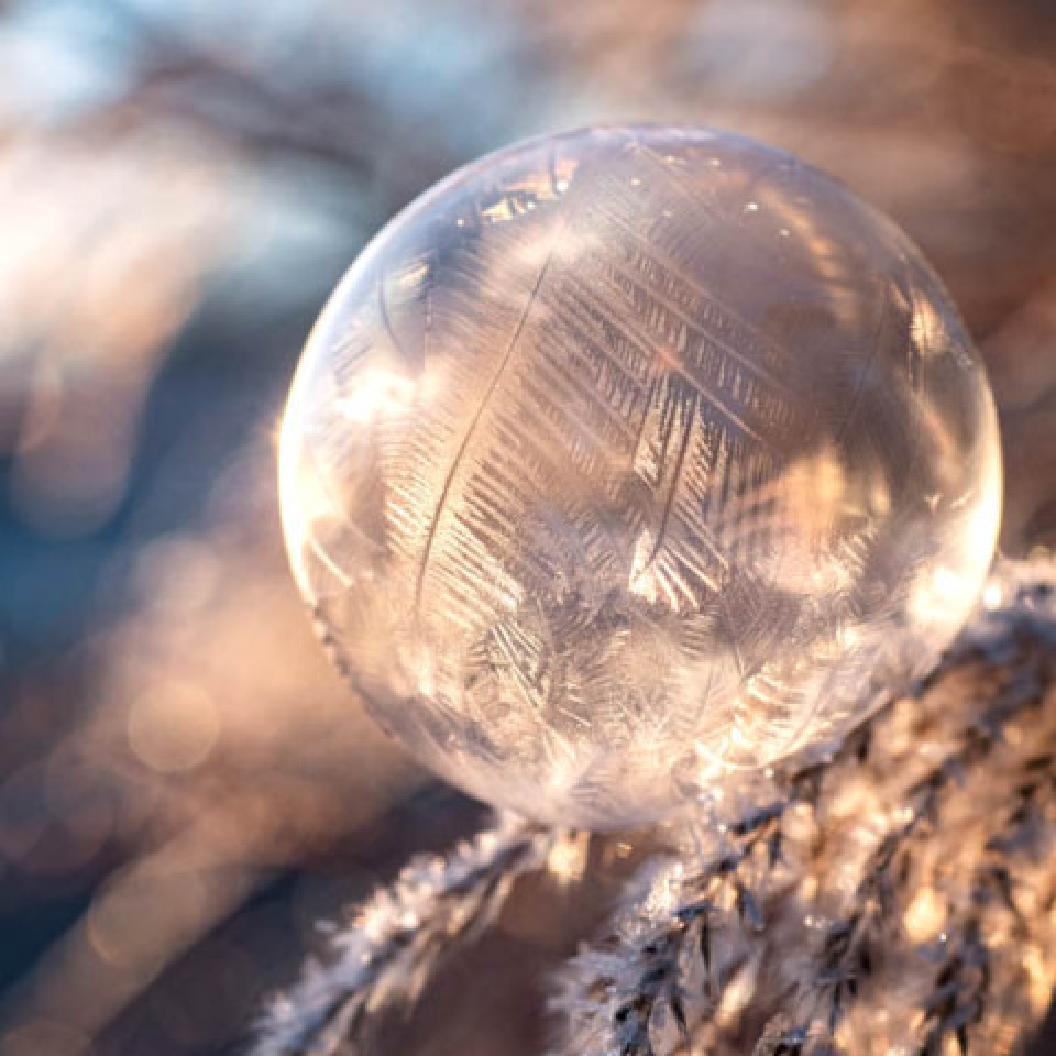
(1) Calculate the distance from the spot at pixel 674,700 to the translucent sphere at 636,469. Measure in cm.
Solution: I get 1.6 cm.
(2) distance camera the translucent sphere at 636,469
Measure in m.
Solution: About 0.114 m.
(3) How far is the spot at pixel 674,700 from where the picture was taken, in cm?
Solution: Looks like 12.0 cm.
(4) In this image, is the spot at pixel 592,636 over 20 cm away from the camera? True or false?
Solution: false
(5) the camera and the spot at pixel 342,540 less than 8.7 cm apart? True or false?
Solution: false
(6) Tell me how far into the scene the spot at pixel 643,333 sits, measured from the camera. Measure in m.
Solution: Looks like 0.115 m.
